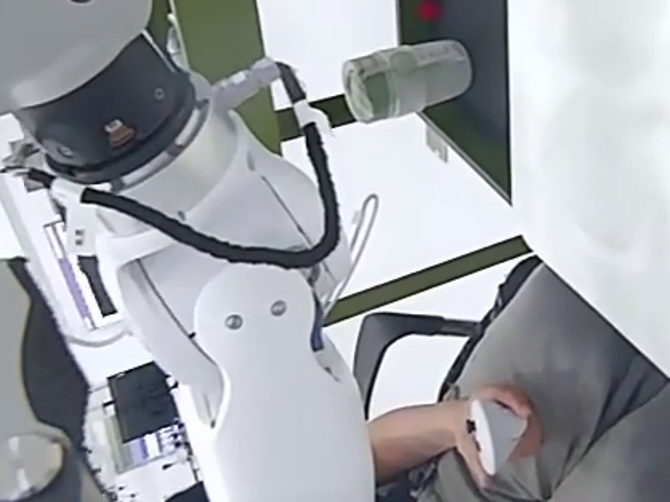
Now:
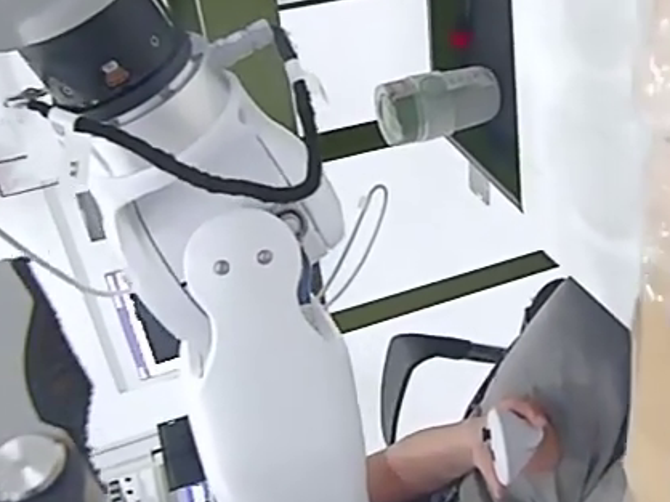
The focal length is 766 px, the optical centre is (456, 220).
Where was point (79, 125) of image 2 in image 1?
[85, 192]
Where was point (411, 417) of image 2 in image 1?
[385, 395]
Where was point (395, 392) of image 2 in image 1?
[368, 370]
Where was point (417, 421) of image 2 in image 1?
[392, 399]
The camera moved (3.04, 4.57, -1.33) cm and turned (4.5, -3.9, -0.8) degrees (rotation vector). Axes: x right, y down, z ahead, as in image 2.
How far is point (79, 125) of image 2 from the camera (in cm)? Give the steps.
Match in image 1: (85, 192)
Lens distortion: small
With the camera's turn undone = (85, 192) rotated by (-4.5, 3.9, 0.8) degrees = (147, 247)
Shift in y = 247 - 125 = 122 px
Pixels from centre = 247 - 220 = 27 px
Depth = (focal length * move down - pixels from centre * move ahead) / shift = (766 * 4.57 - 27 * (-1.33)) / 122 = (3500.62 - (-35.91)) / 122 = 3536.53 / 122 = 29.0 cm
